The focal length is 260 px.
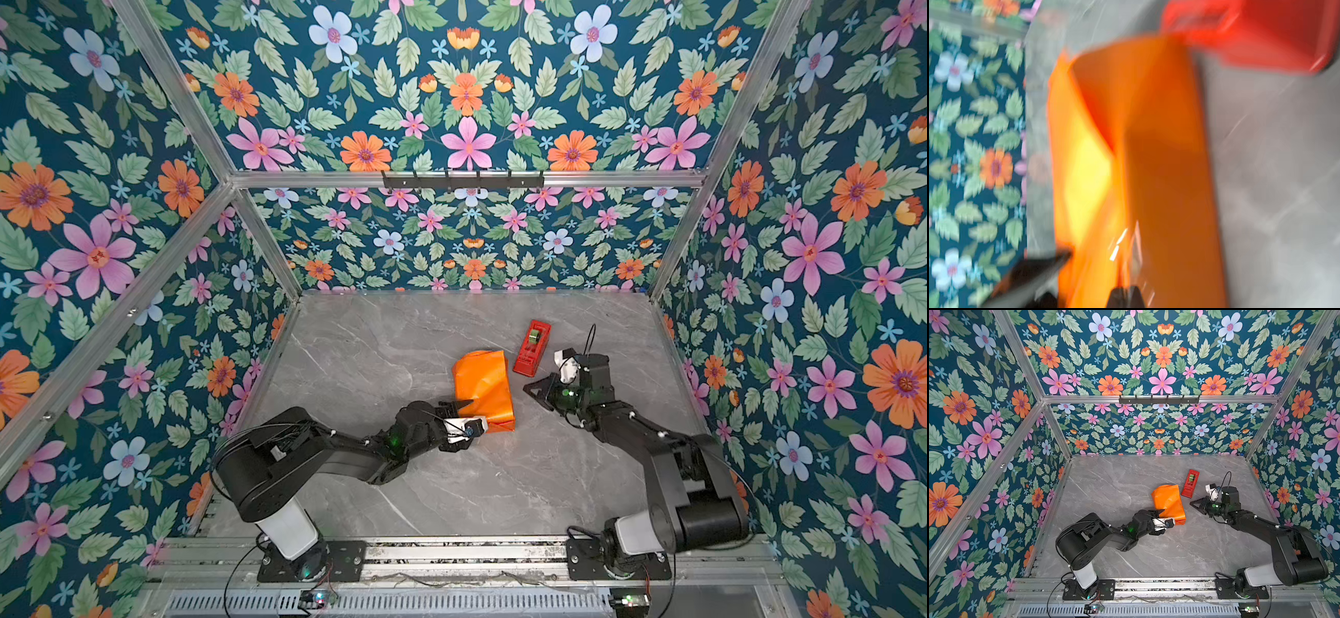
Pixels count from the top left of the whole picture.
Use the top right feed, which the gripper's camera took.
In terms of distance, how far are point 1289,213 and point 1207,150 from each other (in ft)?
0.208

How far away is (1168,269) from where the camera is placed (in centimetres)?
15.3

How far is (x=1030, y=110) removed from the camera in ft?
2.244

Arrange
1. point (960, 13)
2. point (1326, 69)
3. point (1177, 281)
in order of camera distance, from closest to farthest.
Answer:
point (1326, 69)
point (1177, 281)
point (960, 13)

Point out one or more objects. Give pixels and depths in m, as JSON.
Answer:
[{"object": "red tape dispenser", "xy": [1268, 3], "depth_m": 0.100}, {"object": "paper", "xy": [1160, 177], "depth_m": 0.159}]

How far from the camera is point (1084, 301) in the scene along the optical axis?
16.9 centimetres

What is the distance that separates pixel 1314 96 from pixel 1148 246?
4.54 inches

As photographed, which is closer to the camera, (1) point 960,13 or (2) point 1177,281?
(2) point 1177,281

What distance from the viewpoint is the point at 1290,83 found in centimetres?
14.6

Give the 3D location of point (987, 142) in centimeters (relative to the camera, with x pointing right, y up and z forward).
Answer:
(-43.3, 3.3, 74.0)

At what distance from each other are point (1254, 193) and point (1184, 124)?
0.059 metres

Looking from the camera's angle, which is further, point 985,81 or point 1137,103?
point 985,81

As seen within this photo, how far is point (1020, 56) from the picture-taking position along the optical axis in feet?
2.623

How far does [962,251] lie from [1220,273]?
0.767 metres

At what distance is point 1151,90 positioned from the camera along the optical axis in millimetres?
162

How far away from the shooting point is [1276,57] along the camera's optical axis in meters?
0.122

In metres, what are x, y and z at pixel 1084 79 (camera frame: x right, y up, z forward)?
(-0.030, 0.042, 0.155)

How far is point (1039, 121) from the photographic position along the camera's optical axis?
1.998 feet
